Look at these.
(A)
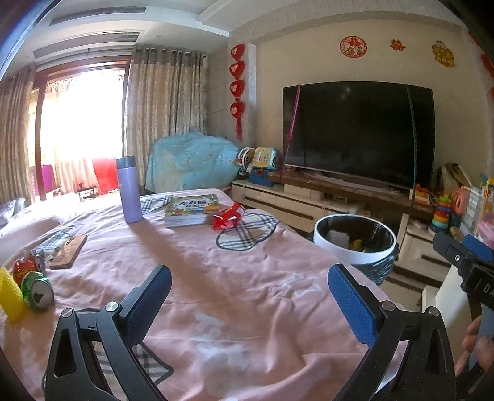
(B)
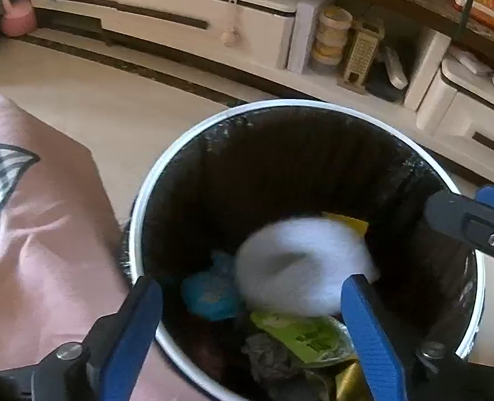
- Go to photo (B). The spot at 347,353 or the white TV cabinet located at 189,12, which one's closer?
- the spot at 347,353
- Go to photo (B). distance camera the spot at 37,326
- ~14.8 cm
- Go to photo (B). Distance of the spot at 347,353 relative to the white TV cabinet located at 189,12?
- ~98.3 cm
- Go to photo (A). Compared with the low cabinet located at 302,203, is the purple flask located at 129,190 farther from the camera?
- no
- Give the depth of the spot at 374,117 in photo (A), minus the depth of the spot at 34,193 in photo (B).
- 73.6 cm
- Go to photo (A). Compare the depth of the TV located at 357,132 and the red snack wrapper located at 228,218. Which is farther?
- the TV
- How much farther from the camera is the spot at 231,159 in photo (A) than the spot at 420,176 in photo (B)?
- 160.6 cm
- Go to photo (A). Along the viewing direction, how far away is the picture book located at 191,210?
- ~50.6 cm
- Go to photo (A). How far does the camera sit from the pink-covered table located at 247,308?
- ~22.8 cm
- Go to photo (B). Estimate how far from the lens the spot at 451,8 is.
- ~67.1 cm
